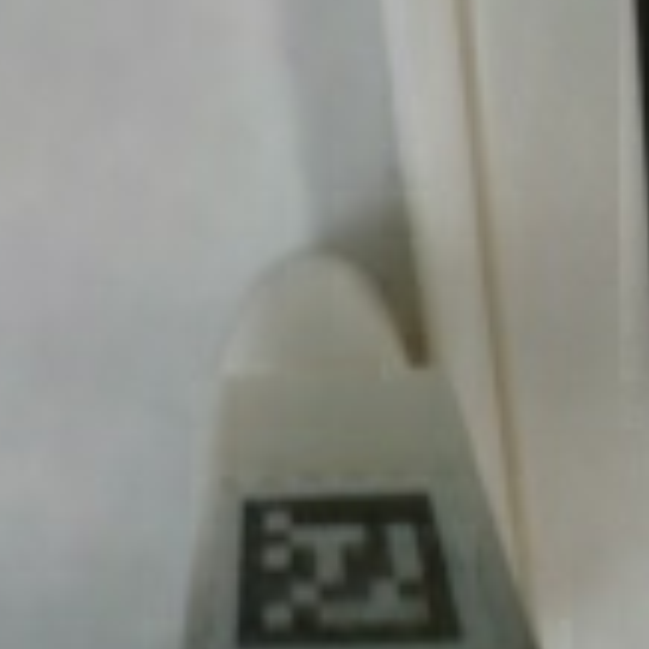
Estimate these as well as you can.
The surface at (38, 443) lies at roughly 0.15 m from the camera.
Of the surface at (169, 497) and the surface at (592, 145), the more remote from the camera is the surface at (169, 497).
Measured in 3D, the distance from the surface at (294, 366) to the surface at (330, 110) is 0.02 m.
